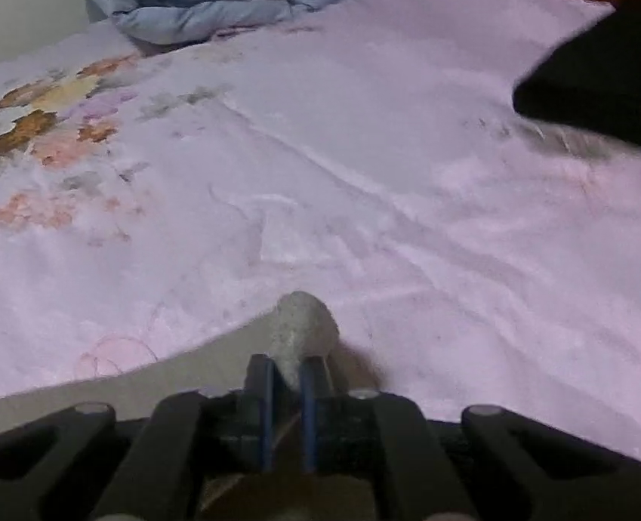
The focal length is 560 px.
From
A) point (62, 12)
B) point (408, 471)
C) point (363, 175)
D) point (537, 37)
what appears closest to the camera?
point (408, 471)

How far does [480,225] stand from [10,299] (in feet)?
1.018

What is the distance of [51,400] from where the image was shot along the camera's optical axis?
249 mm

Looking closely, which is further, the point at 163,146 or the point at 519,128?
the point at 163,146

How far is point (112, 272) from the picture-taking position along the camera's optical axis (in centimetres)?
34.6

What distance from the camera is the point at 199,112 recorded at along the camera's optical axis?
0.548 meters

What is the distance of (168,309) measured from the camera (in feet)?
1.010

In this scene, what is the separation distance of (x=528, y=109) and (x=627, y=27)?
18.1cm

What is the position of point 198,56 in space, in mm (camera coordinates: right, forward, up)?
(-166, 722, 280)

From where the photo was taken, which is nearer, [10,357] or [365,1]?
[10,357]

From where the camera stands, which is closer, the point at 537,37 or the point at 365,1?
the point at 537,37

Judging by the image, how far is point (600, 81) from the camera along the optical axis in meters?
0.401

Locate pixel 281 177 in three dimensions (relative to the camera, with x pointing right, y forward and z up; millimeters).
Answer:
(-28, 412, 61)

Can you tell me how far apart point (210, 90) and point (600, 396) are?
20.26 inches

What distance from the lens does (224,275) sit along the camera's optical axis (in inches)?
12.84

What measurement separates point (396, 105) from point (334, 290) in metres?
0.249

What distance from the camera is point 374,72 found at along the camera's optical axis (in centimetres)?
56.4

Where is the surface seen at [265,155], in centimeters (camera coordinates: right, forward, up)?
(-4.4, 44.4, 8.4)

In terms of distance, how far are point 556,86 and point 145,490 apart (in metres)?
0.449

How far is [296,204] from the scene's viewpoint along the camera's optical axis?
1.245 ft

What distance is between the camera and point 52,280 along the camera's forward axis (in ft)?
1.147

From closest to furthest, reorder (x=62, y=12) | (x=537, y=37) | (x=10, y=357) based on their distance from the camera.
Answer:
(x=10, y=357) < (x=537, y=37) < (x=62, y=12)

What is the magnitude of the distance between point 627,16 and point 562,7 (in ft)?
0.469
